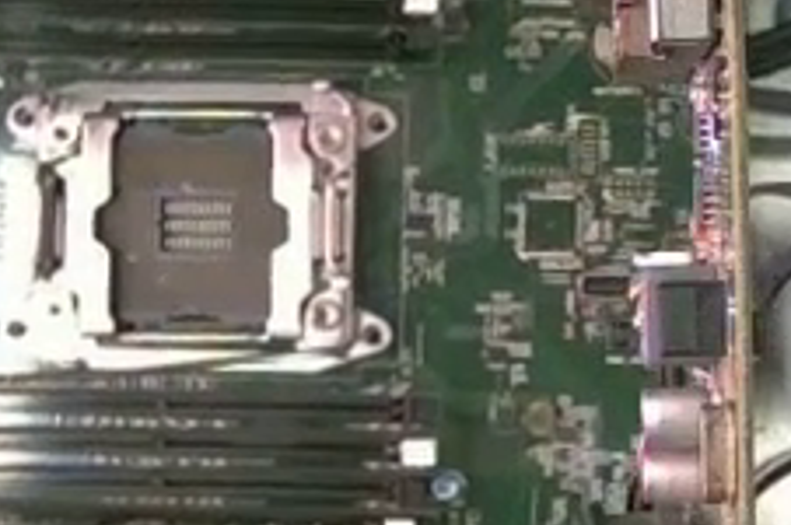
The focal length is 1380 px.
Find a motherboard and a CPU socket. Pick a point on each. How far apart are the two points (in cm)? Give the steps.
Motherboard: pixel (138, 428), depth ≈ 35.9 cm
CPU socket: pixel (201, 201), depth ≈ 36.1 cm
Gap in the image plane ≈ 6.2 cm
Depth gap = 36.1 - 35.9 = 0.2 cm
Distance = √(gap in the image plane² + depth gap²) = √(6.2² + 0.2²) = 6.2 cm
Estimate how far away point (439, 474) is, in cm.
35.9
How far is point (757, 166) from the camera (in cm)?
37.7
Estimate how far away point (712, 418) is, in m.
0.150
